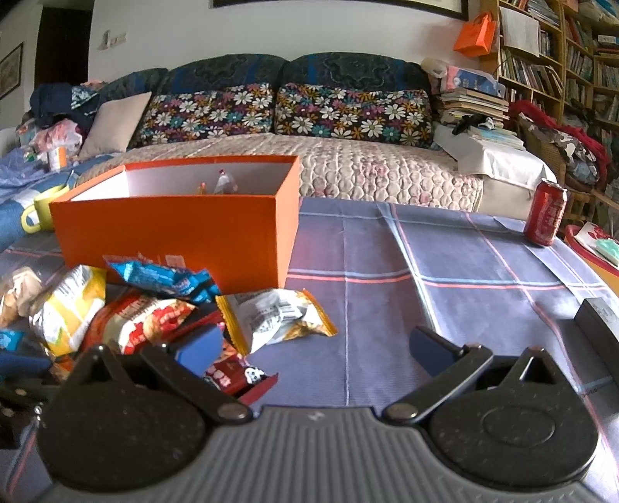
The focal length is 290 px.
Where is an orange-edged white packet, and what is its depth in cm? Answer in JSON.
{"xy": [274, 315], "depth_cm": 21.1}
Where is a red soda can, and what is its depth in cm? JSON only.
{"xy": [549, 203], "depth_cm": 36.9}
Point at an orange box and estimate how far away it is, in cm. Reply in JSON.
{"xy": [140, 210], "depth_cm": 21.9}
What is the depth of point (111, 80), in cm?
142.0
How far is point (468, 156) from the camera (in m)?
0.856
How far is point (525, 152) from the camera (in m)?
0.851
